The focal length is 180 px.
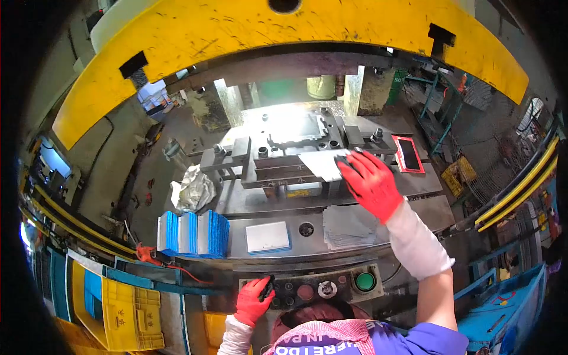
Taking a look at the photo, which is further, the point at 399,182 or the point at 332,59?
the point at 399,182

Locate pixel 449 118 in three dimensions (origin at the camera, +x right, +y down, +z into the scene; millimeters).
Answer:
(2312, -992, 1831)

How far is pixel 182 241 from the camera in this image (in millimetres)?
487

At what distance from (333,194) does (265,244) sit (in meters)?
0.261

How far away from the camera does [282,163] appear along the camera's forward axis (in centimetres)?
45.4

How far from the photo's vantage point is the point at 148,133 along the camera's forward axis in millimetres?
2248

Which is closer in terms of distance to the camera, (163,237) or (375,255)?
(163,237)

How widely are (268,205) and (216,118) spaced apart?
508mm

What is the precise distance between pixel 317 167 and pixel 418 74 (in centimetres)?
393.1

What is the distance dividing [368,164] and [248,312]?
0.407 metres

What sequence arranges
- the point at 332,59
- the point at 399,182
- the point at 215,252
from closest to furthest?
1. the point at 332,59
2. the point at 215,252
3. the point at 399,182

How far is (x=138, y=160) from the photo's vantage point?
2.079m

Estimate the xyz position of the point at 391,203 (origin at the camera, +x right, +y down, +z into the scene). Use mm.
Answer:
(168, 33, 281)

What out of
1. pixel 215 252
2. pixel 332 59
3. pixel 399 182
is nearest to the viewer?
pixel 332 59

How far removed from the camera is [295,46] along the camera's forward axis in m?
0.201

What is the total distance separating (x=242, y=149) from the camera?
51.8cm

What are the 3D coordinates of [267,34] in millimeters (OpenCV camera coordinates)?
(-21, -117, 105)

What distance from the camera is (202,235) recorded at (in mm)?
499

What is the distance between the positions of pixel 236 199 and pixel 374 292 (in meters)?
0.625

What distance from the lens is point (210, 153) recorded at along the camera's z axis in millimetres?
555

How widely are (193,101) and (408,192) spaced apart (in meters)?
0.984

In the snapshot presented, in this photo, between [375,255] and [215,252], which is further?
[375,255]

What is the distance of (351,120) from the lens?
783 mm
